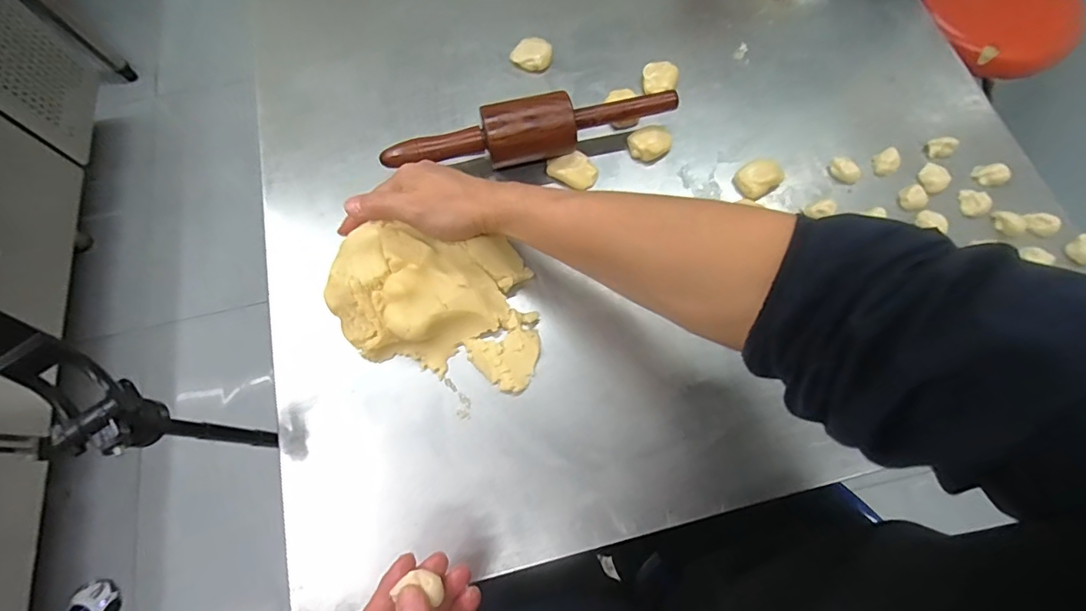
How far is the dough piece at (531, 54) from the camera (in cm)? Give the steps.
Endpoints: (509, 55), (553, 55)
Real size ≈ 5.2 cm
Size in pixels = 553 - 509 = 44 px
Focal length ≈ 490 px
Distance = focal length × real size / size in pixels = 490 × 5.2 / 44 = 57.9 cm
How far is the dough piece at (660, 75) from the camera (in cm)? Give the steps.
Endpoints: (641, 77), (679, 77)
Real size ≈ 4.3 cm
Size in pixels = 679 - 641 = 38 px
Distance = focal length × real size / size in pixels = 490 × 4.3 / 38 = 55.4 cm
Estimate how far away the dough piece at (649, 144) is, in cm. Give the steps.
Endpoints: (626, 142), (672, 142)
Real size ≈ 4.9 cm
Size in pixels = 672 - 626 = 46 px
Distance = focal length × real size / size in pixels = 490 × 4.9 / 46 = 52.2 cm
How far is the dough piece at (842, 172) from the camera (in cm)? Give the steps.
Endpoints: (828, 170), (861, 170)
Real size ≈ 3.5 cm
Size in pixels = 861 - 828 = 33 px
Distance = focal length × real size / size in pixels = 490 × 3.5 / 33 = 52.0 cm
